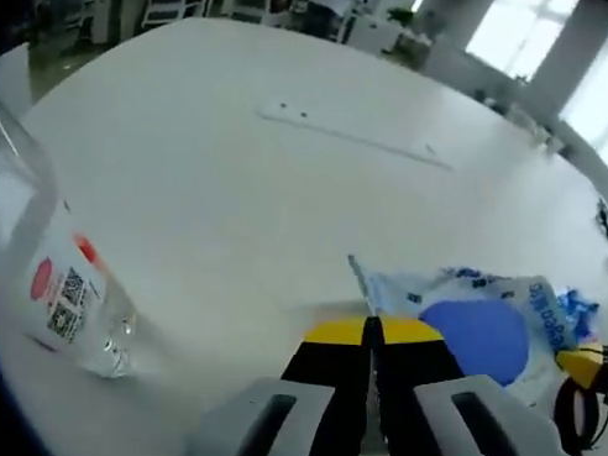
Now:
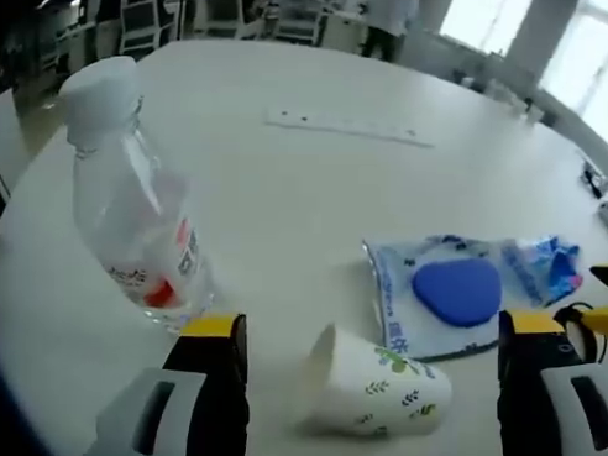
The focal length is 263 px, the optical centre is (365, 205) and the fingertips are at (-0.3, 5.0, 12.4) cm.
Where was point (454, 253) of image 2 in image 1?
[470, 292]
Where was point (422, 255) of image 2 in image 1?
[431, 290]
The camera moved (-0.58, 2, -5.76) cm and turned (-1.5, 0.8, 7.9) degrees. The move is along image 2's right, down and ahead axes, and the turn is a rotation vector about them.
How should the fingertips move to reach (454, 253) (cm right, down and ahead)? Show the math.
Same point in image 1: (470, 292)
Lens distortion: too large to triangulate
Depth by eye ≈ 27.4 cm
Right of the camera ≈ 9.8 cm
Down from the camera ≈ 5.4 cm
From the fingertips = (right, down, depth) − fingertips = (9.8, 5.4, 27.4) − (-0.3, 5.0, 12.4) = (10.1, 0.4, 15.0) cm
Between the fingers? no
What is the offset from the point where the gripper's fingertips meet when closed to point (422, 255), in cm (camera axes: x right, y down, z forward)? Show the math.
Same point in image 1: (431, 290)
Lens distortion: too large to triangulate
Depth by eye ≈ 25.9 cm
Right of the camera ≈ 5.8 cm
Down from the camera ≈ 5.1 cm
From the fingertips = (right, down, depth) − fingertips = (5.8, 5.1, 25.9) − (-0.3, 5.0, 12.4) = (6.1, 0.1, 13.5) cm
Between the fingers? no
